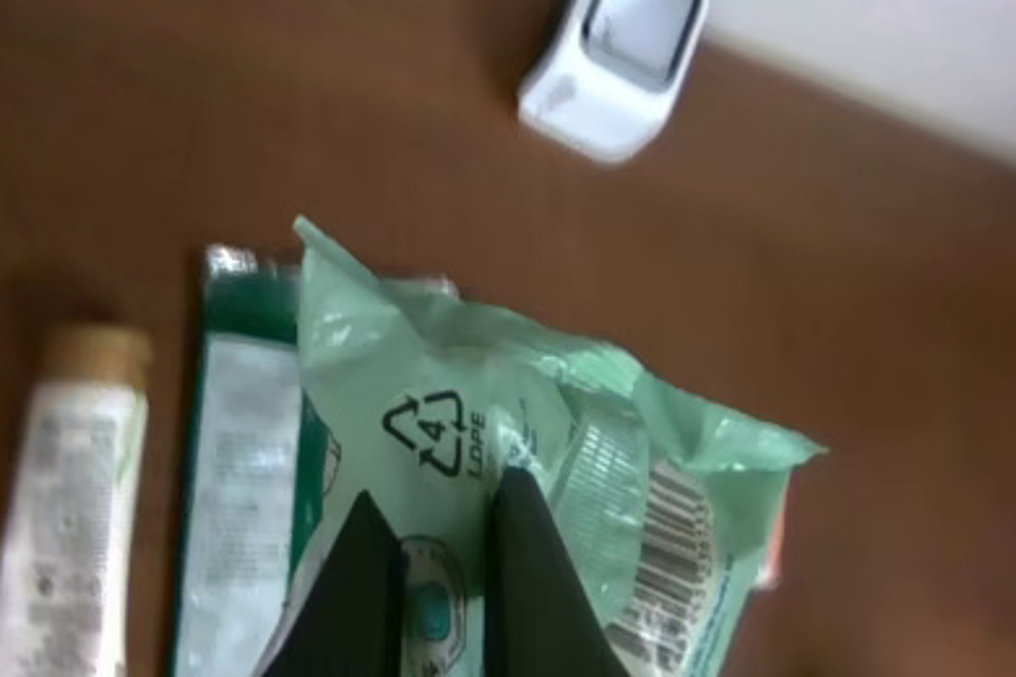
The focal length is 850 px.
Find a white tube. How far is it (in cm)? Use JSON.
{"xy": [63, 566], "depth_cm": 35.8}
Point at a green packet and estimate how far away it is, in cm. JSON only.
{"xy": [457, 391], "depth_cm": 9.4}
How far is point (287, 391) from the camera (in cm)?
44.1
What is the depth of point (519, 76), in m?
0.592
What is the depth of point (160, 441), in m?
0.422
